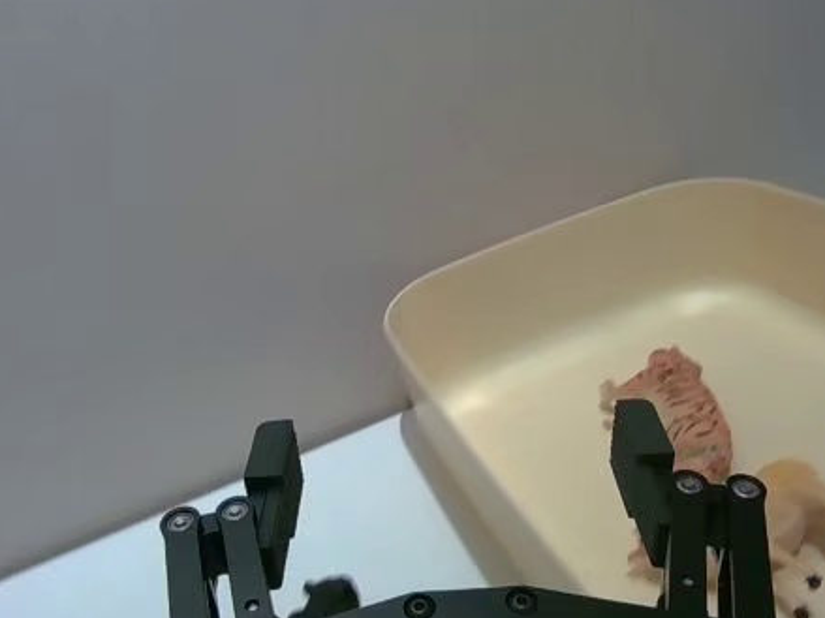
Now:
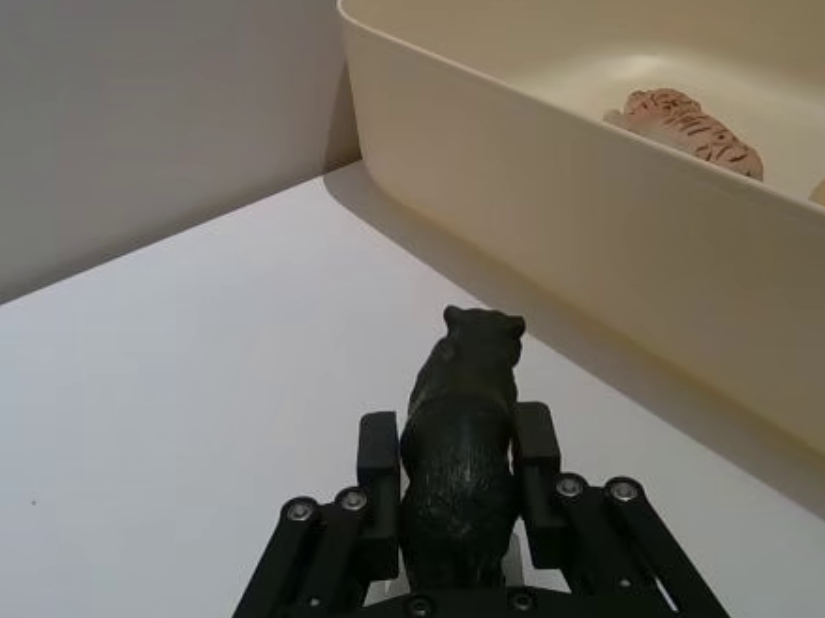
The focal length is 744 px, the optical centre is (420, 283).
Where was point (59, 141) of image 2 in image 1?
[190, 421]
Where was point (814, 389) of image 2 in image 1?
out of view
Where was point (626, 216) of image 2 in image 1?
[510, 523]
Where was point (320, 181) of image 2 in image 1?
[397, 419]
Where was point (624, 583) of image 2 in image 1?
on the gripper
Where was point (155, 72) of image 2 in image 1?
[253, 370]
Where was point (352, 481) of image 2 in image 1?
out of view
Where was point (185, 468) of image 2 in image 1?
out of view
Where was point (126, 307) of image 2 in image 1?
hidden
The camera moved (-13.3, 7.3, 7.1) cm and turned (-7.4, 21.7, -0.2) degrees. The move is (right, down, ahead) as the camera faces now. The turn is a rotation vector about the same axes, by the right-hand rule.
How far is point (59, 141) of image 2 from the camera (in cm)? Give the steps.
Match in image 1: (190, 421)
Lens distortion: small
Corrected for the turn = (190, 421) rotated by (7.4, -21.7, 0.2) degrees = (-172, 340)
Shift in x = -172 - 59 = -231 px
Pixels from centre = -172 - 420 = -592 px
Depth = (focal length * move right - pixels from centre * move ahead) / shift = (744 * (-13.3) - (-592) * 7.1) / (-231) = (-9895.2 - (-4203.2)) / (-231) = -5692 / (-231) = 24.6 cm
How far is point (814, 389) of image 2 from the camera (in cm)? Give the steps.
Match in image 1: out of view, so can't triangulate
Depth by eye: about 19.3 cm
